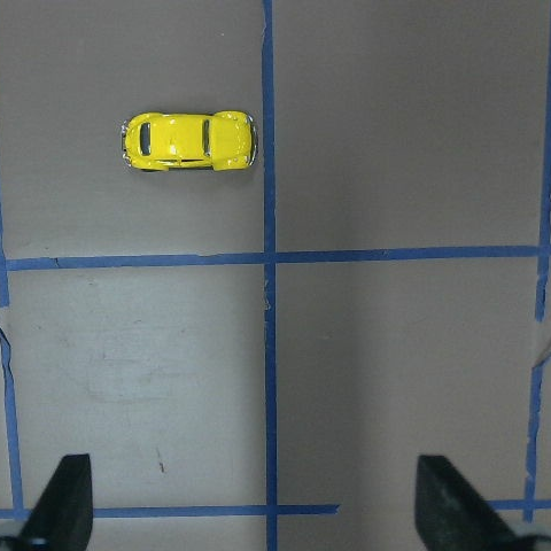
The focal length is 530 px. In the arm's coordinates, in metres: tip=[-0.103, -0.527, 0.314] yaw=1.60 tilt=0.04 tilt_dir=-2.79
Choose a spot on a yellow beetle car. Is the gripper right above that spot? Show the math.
Yellow beetle car: at (157, 140)
Spot straight below the gripper: (229, 313)
Error right in the image ≈ -0.057 m
Error up in the image ≈ 0.147 m
Image right, in the arm's axes = (cos(yaw), sin(yaw)) = (cos(1.60), sin(1.60)) = (-0.029, 1.000)
Image up, in the arm's axes = (-sin(yaw), cos(yaw)) = (-1.000, -0.029)
Move = error right × image right + error up × image up = -0.057 × (-0.029, 1.000) + 0.147 × (-1.000, -0.029) = (-0.145, -0.061) m
Goal = tip + move = (-0.103, -0.527) + (-0.145, -0.061) = (-0.248, -0.588) m
Length of the move = √((-0.145)² + (-0.061)²) = 0.157 m
Lined up (within 0.02 m)? 0.157 ≥ 0.02, so no
